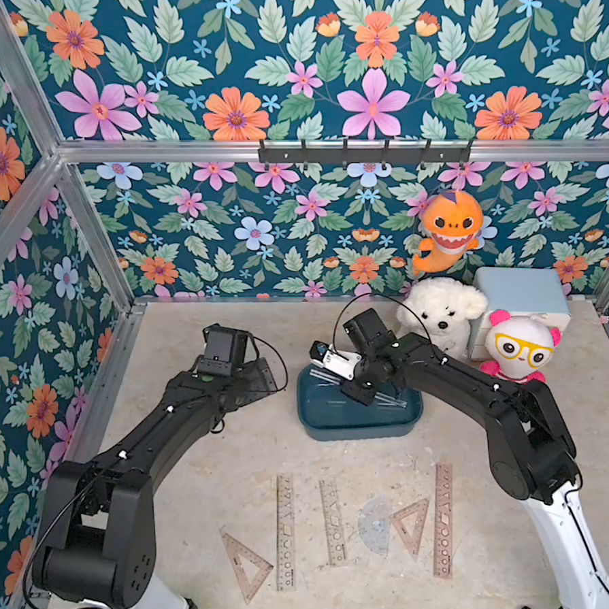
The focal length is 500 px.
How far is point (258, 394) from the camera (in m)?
0.839
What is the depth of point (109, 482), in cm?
48.1
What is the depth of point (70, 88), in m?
0.870
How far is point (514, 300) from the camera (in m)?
1.002
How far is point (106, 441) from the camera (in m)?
0.989
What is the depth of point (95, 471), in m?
0.479
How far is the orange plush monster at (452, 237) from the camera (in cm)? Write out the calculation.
Real size ≈ 11.0 cm
Edges: (426, 231), (479, 243)
Size in pixels = √((479 − 426)² + (243 − 231)²) = 54 px
Distance from the camera = focal length × real size ÷ size in pixels = 500 × 11.0 ÷ 54 = 101.9 cm
